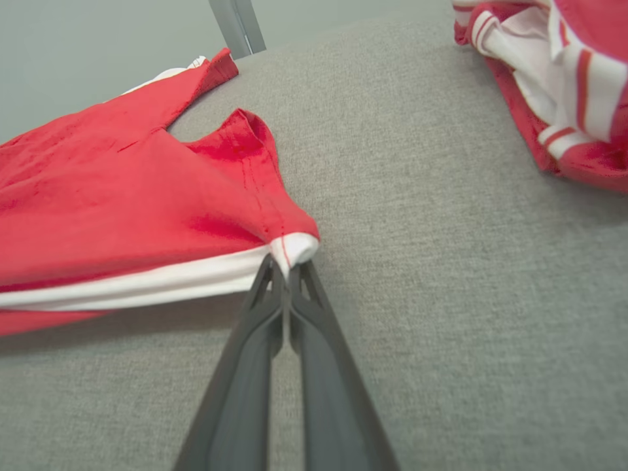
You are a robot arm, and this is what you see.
Q: What's the distance to the spot at pixel (38,430) from the camera position?
[A] 216 mm
[B] 125 mm
A: B
Q: The spot at pixel (159,188) or the spot at pixel (214,246): which one is farther away from the camera?
[A] the spot at pixel (214,246)
[B] the spot at pixel (159,188)
A: B
Q: Distance of the spot at pixel (33,454) from the lens?
[A] 120 mm
[B] 504 mm
[C] 1034 mm
[D] 246 mm
A: A
Q: Estimate the distance between the camera and the spot at pixel (189,184).
[A] 256 mm
[B] 90 mm
[C] 152 mm
A: C
